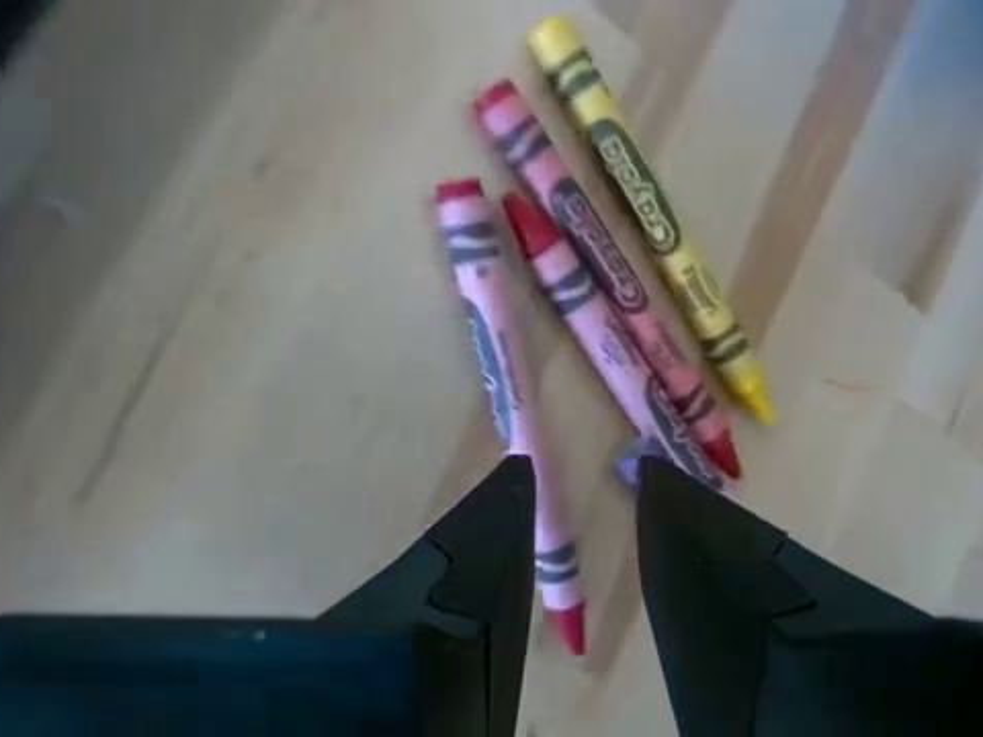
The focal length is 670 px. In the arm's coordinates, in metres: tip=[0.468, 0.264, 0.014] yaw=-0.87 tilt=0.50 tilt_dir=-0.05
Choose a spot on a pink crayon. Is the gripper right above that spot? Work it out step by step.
Pink crayon: at (459, 201)
Where the gripper would land: (545, 472)
Offset right in the picture ~ -0.020 m
Offset up in the picture ~ 0.049 m
Picture right, in the arm's axes = (cos(yaw), sin(yaw)) = (cos(-0.87), sin(-0.87)) = (0.645, -0.764)
Picture up, in the arm's axes = (-sin(yaw), cos(yaw)) = (0.764, 0.645)
Move = offset right * picture right + offset up * picture up = -0.020 * (0.645, -0.764) + 0.049 * (0.764, 0.645) = (0.025, 0.047) m
New position = tip + move = (0.468, 0.264) + (0.025, 0.047) = (0.493, 0.311) m
Distance to move = sqrt(0.025**2 + 0.047**2) = 0.053 m
Lined up (within 0.02 m)? 0.053 >= 0.02, so no
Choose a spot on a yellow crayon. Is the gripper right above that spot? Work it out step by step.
Yellow crayon: at (560, 50)
Where the gripper would land: (545, 472)
Offset right in the picture ~ -0.001 m
Offset up in the picture ~ 0.078 m
Picture right, in the arm's axes = (cos(yaw), sin(yaw)) = (cos(-0.87), sin(-0.87)) = (0.645, -0.764)
Picture up, in the arm's axes = (-sin(yaw), cos(yaw)) = (0.764, 0.645)
Move = offset right * picture right + offset up * picture up = -0.001 * (0.645, -0.764) + 0.078 * (0.764, 0.645) = (0.059, 0.051) m
New position = tip + move = (0.468, 0.264) + (0.059, 0.051) = (0.527, 0.315) m
Distance to move = sqrt(0.059**2 + 0.051**2) = 0.078 m
Lined up (within 0.02 m)? 0.078 >= 0.02, so no
